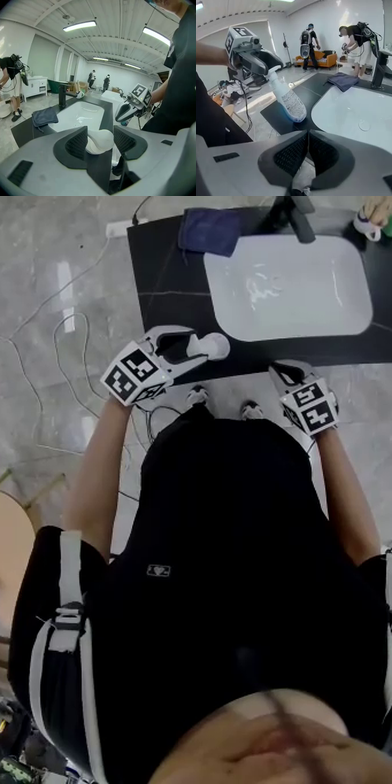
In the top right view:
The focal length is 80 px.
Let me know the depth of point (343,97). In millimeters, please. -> Approx. 322 millimeters.
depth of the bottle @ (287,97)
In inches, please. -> Approx. 8.4 inches.
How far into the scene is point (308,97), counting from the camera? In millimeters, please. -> Approx. 348 millimeters.
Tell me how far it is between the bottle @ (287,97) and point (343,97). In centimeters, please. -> Approx. 27.2 centimeters.
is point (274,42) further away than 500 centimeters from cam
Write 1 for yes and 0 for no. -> 0
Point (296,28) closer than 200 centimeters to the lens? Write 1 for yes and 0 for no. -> 0
